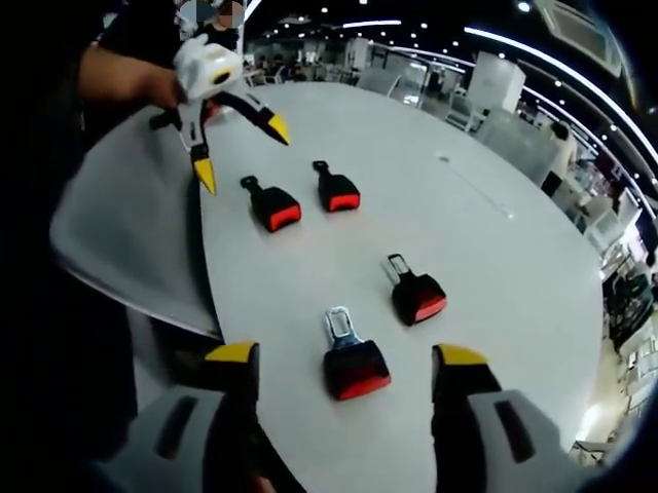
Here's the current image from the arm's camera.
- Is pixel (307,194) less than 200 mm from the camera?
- no
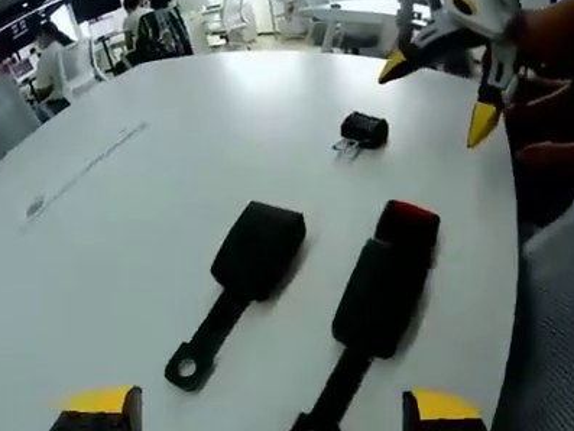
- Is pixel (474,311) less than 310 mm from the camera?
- yes
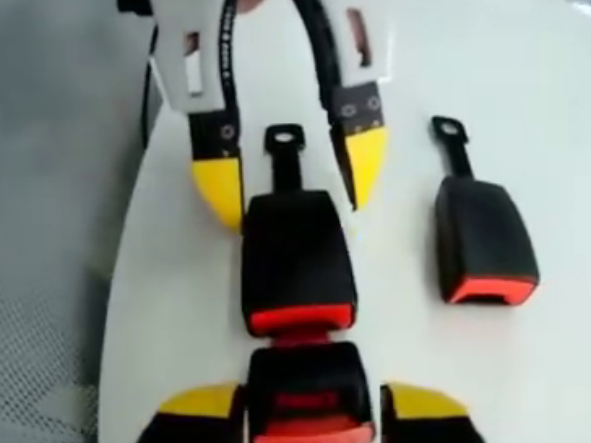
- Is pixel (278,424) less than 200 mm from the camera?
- yes
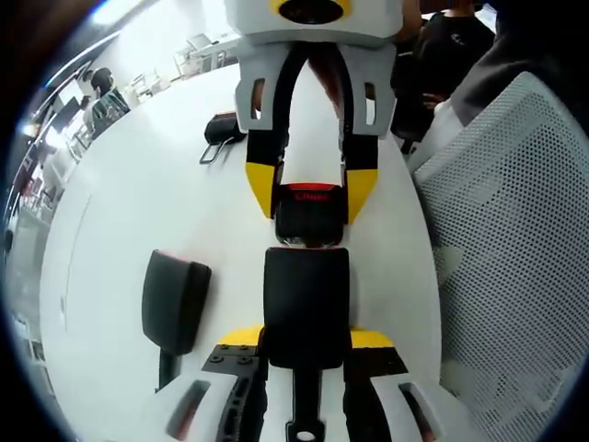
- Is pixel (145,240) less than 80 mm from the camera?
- no
